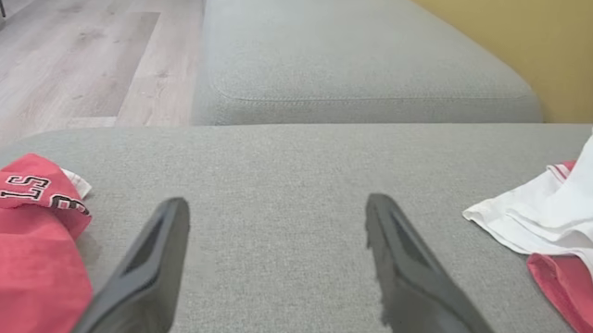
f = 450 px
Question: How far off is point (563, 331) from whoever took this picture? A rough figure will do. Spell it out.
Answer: Twenty-eight centimetres

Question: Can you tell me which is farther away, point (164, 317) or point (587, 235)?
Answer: Point (587, 235)

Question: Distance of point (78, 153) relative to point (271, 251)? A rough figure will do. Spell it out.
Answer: Twenty-five centimetres

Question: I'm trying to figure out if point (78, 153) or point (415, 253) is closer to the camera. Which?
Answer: Point (415, 253)

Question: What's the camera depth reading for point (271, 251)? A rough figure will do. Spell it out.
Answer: Thirty-three centimetres

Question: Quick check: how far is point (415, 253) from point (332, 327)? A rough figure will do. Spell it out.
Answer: Twenty-one centimetres

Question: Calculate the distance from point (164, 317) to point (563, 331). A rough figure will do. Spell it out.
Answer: Twenty-eight centimetres

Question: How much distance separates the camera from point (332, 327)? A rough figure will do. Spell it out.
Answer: Twenty-eight centimetres

